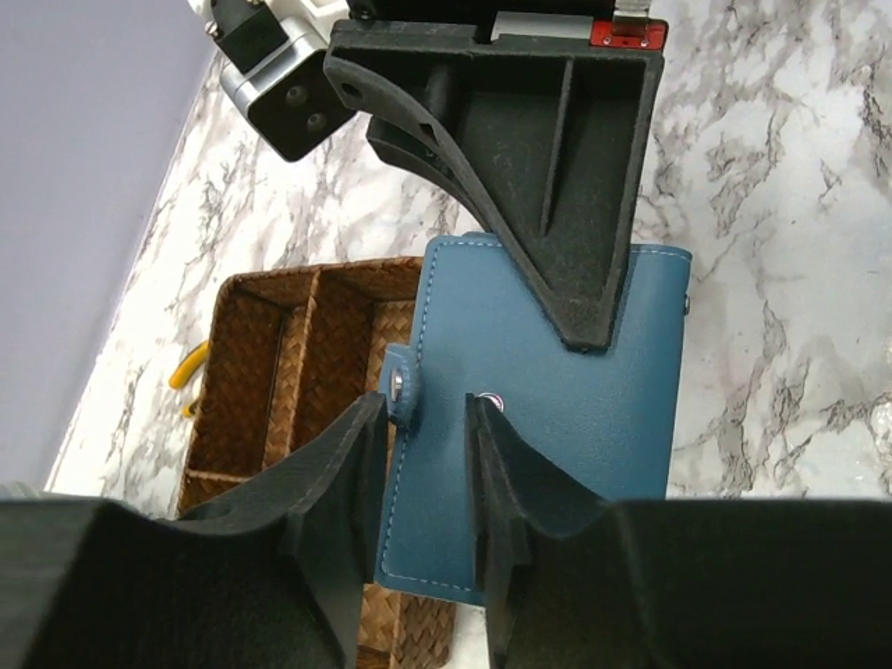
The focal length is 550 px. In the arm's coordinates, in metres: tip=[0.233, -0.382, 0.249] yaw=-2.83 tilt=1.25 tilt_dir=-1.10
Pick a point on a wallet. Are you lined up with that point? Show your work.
Wallet: at (595, 410)
Going straight down, the gripper lands at: (436, 414)
Gap right in the picture ≈ 0.042 m
Gap up in the picture ≈ 0.000 m
Picture right, in the arm's axes = (cos(yaw), sin(yaw)) = (cos(-2.83), sin(-2.83)) = (-0.952, -0.307)
Picture up, in the arm's axes = (-sin(yaw), cos(yaw)) = (0.307, -0.952)
Move = gap right × picture right + gap up × picture up = 0.042 × (-0.952, -0.307) + 0.000 × (0.307, -0.952) = (-0.040, -0.013) m
Target = tip + move = (0.233, -0.382) + (-0.040, -0.013) = (0.193, -0.395) m
Distance to move = √((-0.040)² + (-0.013)²) = 0.042 m
Lined up (within 0.02 m)? 0.042 ≥ 0.02, so no
